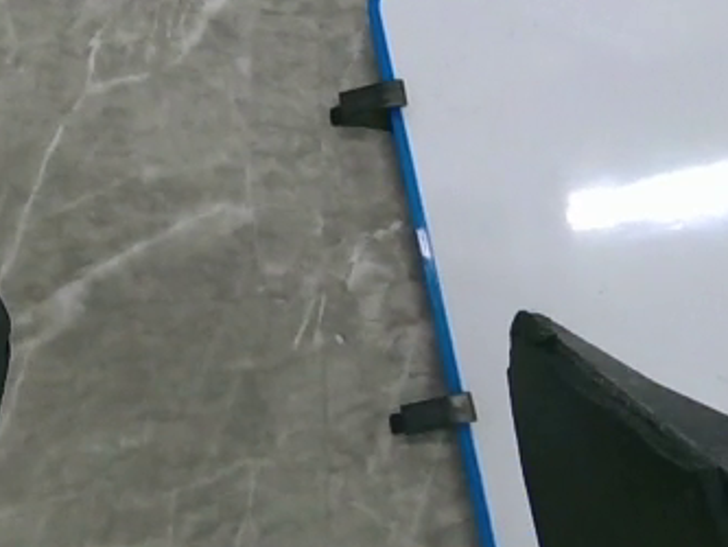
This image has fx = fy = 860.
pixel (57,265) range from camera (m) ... 0.34
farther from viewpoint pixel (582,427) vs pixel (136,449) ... pixel (136,449)
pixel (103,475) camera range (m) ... 0.33
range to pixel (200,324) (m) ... 0.36
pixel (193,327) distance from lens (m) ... 0.36
